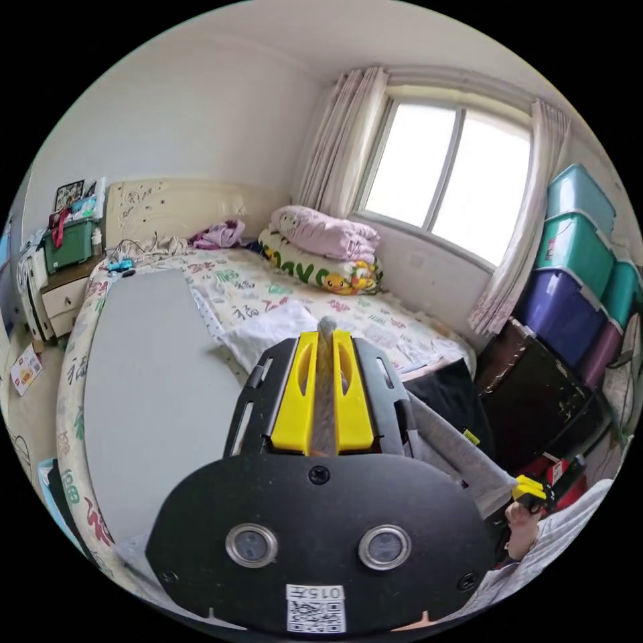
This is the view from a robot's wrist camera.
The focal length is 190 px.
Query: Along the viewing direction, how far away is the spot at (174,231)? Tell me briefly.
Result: Roughly 1.37 meters from the viewpoint.
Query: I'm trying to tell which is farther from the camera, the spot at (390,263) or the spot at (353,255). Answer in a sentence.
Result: The spot at (390,263) is more distant.
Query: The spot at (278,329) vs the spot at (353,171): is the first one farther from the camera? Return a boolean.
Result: False
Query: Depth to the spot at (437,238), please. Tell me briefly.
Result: Depth: 1.42 meters.
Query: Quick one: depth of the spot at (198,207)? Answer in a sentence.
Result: The depth is 1.44 meters.
